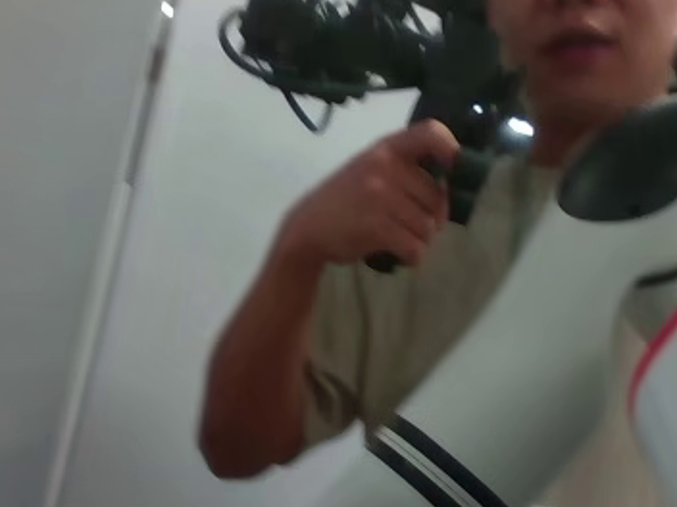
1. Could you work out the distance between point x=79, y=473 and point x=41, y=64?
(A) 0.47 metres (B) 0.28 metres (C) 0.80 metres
(A)
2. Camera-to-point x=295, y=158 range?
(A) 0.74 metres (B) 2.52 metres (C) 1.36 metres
(C)
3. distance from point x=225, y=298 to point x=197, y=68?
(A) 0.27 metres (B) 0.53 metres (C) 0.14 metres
(A)
